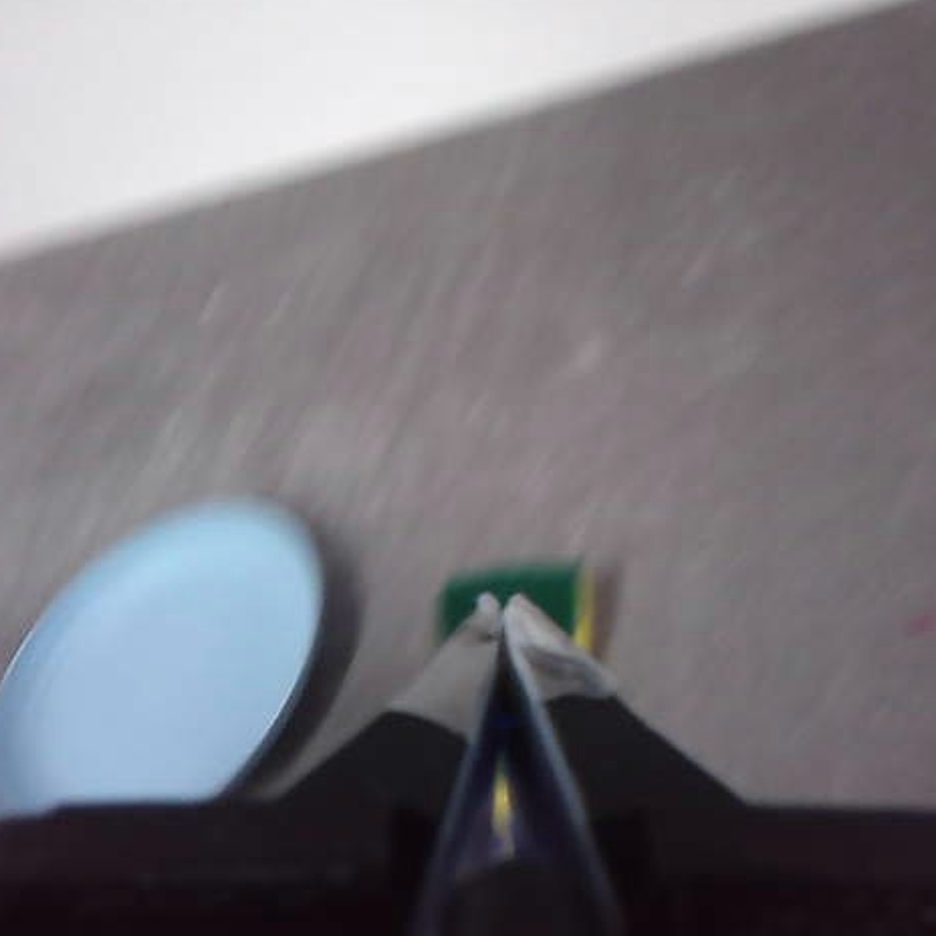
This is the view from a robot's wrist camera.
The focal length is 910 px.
Query: How much space is there between your fingertips and the plate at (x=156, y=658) in cm? Return JSON.
Result: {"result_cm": 41.8}
